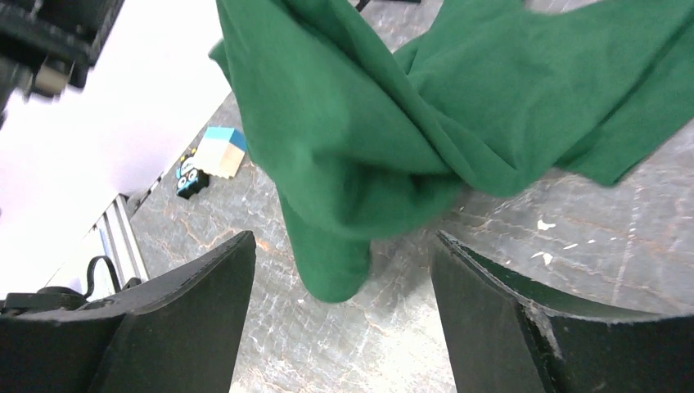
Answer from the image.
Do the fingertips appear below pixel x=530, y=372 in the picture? no
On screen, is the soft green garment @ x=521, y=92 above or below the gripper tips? above
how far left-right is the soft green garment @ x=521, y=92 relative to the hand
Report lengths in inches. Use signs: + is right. 5.7
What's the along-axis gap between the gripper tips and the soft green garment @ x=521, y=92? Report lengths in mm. 165
